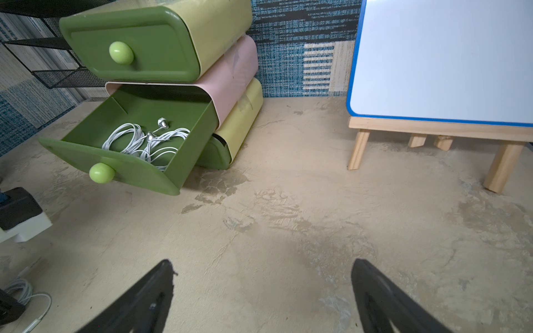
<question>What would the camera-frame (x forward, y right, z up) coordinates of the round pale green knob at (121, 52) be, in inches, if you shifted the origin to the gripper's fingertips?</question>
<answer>5.3, -6.9, 7.1</answer>
